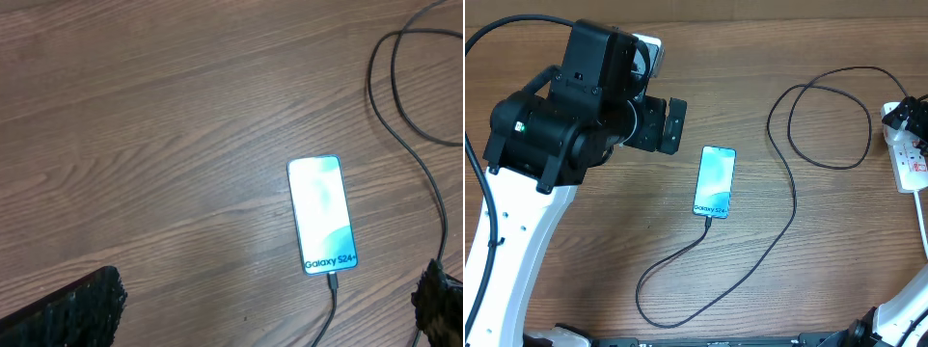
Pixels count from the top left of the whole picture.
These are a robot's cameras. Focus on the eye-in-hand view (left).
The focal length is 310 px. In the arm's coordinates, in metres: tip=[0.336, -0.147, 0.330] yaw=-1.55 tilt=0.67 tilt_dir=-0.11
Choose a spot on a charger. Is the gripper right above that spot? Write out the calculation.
Charger: pixel (444, 226)
Going straight down, the gripper lands at: (249, 250)
Gap right in the image ≈ 0.282 m
Gap up in the image ≈ 0.033 m
Image right, in the arm's axes = (cos(yaw), sin(yaw)) = (cos(-1.55), sin(-1.55)) = (0.021, -1.000)
Image up, in the arm's axes = (-sin(yaw), cos(yaw)) = (1.000, 0.021)
Move = gap right · image right + gap up · image up = 0.282 · (0.021, -1.000) + 0.033 · (1.000, 0.021) = (0.039, -0.281) m
Target = tip + move = (0.336, -0.147) + (0.039, -0.281) = (0.375, -0.428) m
Length of the move = √(0.039² + (-0.281)²) = 0.284 m
Lined up (within 0.02 m)? 0.284 ≥ 0.02, so no
